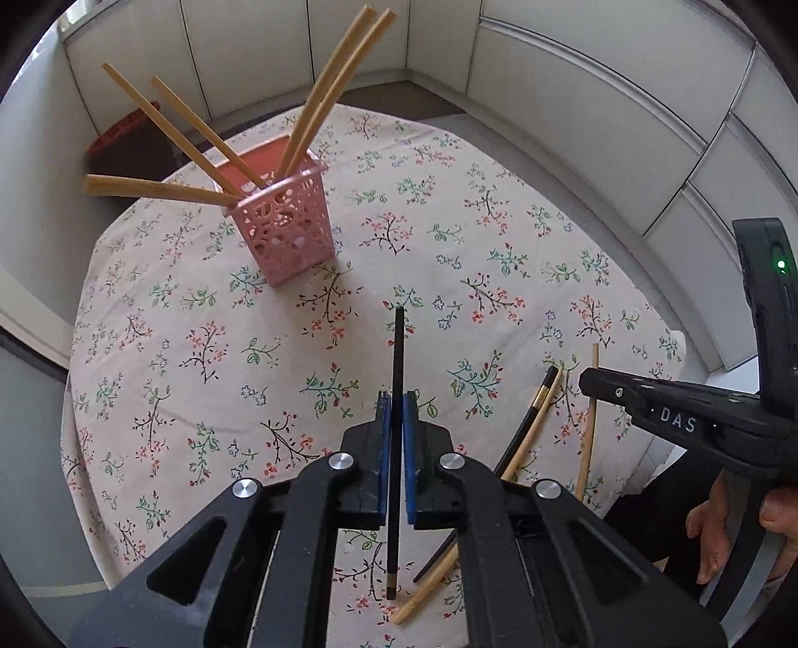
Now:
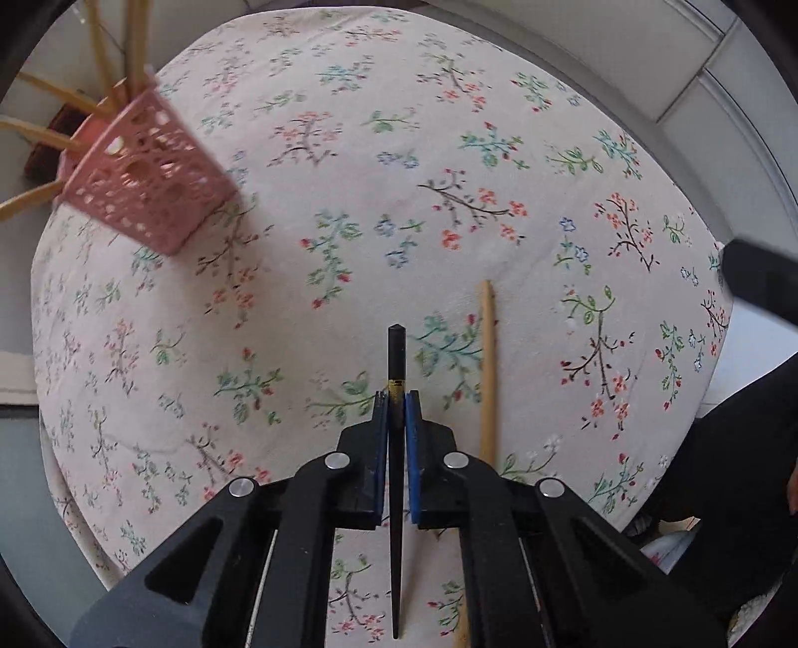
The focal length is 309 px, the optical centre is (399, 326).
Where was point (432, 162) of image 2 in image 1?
[470, 267]
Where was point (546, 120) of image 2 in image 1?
[546, 243]
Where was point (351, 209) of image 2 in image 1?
[417, 289]
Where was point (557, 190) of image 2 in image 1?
[546, 292]
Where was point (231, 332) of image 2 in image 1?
[323, 351]
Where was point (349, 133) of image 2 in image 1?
[418, 236]
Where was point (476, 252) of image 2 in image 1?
[491, 327]
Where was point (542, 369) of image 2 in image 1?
[527, 401]
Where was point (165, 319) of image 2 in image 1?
[262, 331]
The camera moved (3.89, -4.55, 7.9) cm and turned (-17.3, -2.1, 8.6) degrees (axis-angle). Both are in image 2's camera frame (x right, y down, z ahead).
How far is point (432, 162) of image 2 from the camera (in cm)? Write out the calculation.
In image 1: (470, 267)
Lens distortion: too large to triangulate
Depth by eye: about 15.6 cm
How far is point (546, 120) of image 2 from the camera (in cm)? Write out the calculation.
In image 1: (546, 243)
Lens distortion: too large to triangulate
Depth by eye: about 15.9 cm
